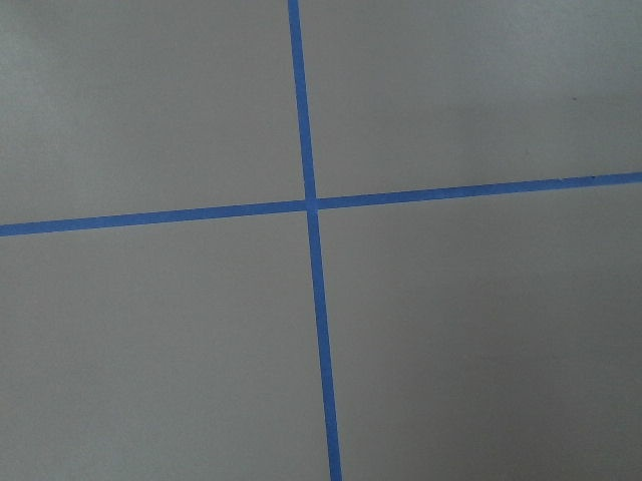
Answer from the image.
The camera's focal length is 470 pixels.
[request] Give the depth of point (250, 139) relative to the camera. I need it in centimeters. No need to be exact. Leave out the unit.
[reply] 43
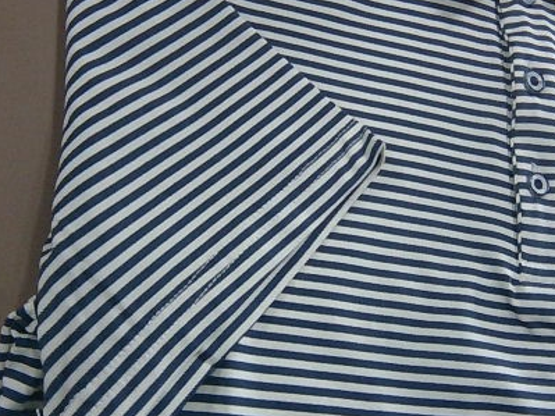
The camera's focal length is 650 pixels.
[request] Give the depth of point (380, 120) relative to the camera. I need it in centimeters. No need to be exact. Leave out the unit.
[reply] 28
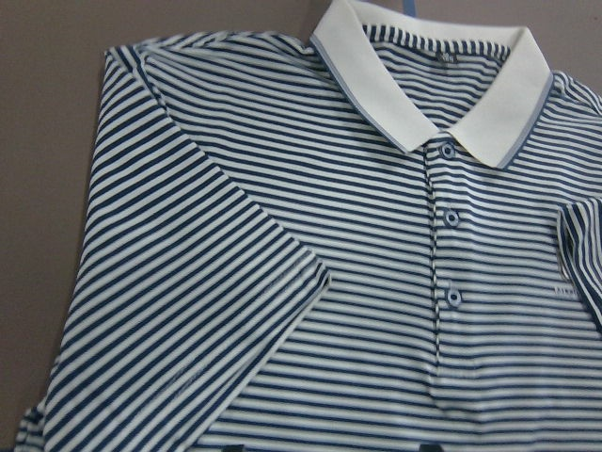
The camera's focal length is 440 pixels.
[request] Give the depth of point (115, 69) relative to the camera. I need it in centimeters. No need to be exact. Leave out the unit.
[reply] 25
